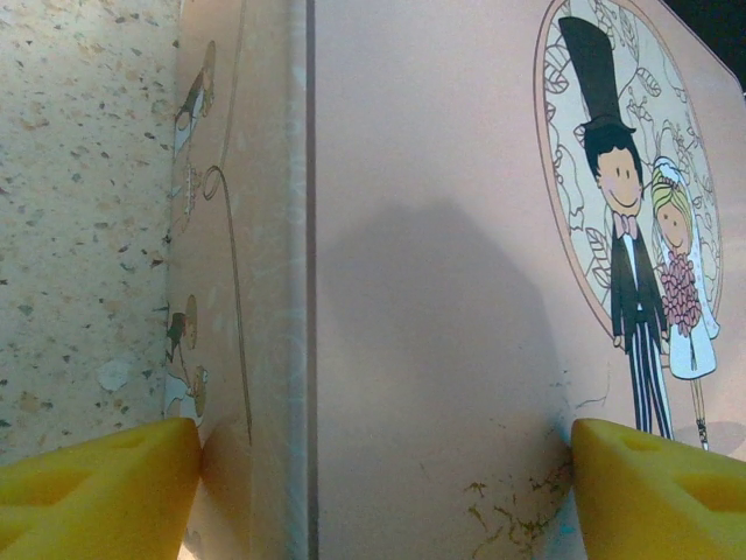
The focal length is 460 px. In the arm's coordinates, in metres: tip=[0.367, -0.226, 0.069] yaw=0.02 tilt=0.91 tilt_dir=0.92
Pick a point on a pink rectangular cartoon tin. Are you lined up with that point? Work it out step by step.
Pink rectangular cartoon tin: pixel (431, 232)
Where the gripper would land if it went straight down: (379, 446)
Error right in the picture ≈ -0.004 m
Error up in the picture ≈ 0.039 m
Picture right, in the arm's axes = (cos(yaw), sin(yaw)) = (cos(0.02), sin(0.02)) = (1.000, 0.020)
Picture up, in the arm's axes = (-sin(yaw), cos(yaw)) = (-0.020, 1.000)
Move = error right × picture right + error up × picture up = -0.004 × (1.000, 0.020) + 0.039 × (-0.020, 1.000) = (-0.005, 0.039) m
Goal = tip + move = (0.367, -0.226) + (-0.005, 0.039) = (0.362, -0.187) m
Length of the move = √((-0.005)² + 0.039²) = 0.039 m
Lined up (within 0.02 m)? 0.039 ≥ 0.02, so no
